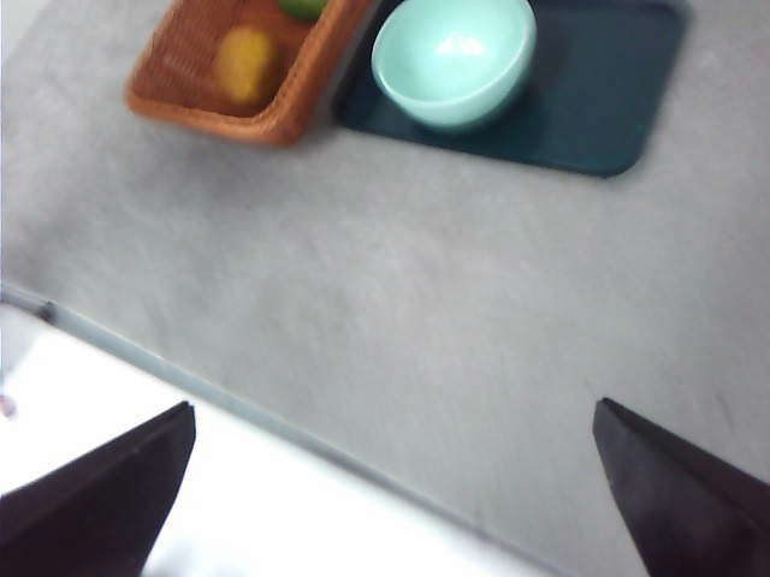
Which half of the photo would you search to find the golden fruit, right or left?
Left

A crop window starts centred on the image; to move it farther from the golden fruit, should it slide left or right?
Right

